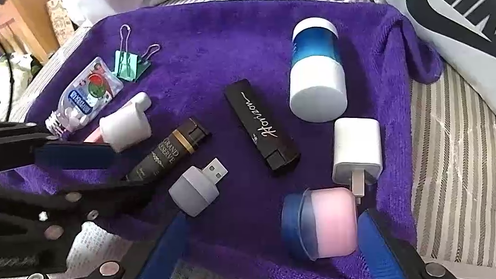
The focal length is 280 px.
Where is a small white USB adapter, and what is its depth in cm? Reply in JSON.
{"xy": [194, 192], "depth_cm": 14.7}
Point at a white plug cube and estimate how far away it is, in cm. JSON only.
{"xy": [358, 143], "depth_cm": 13.9}
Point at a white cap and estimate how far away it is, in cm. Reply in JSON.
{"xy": [126, 127], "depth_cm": 17.7}
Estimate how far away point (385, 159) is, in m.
0.14
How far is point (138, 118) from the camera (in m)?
0.18
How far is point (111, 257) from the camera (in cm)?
15.3
